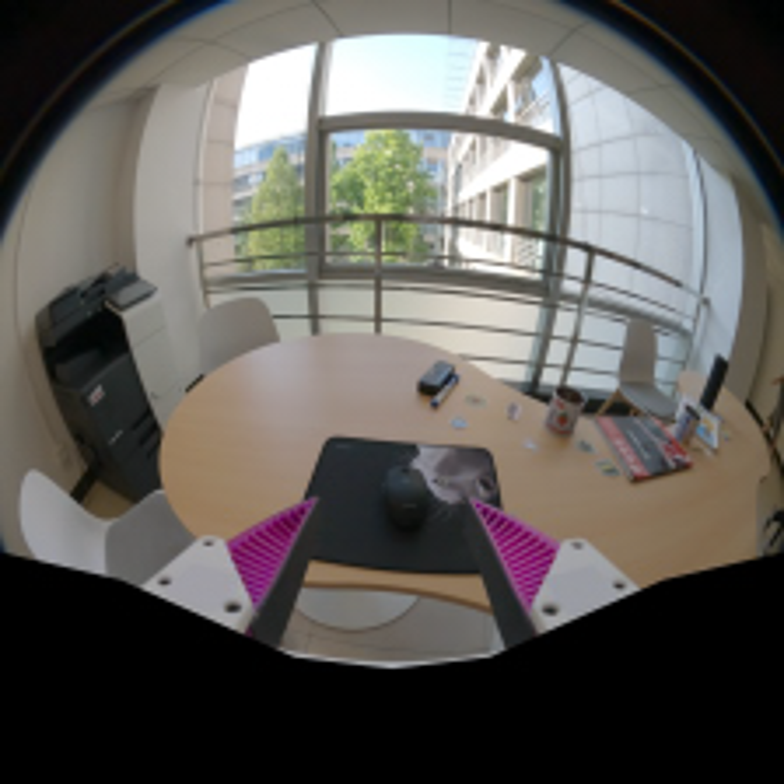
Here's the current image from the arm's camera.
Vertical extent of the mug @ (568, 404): 8.1 cm
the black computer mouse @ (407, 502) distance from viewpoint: 38.7 cm
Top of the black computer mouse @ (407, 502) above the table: 4.8 cm
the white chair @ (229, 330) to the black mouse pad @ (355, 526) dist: 109.3 cm
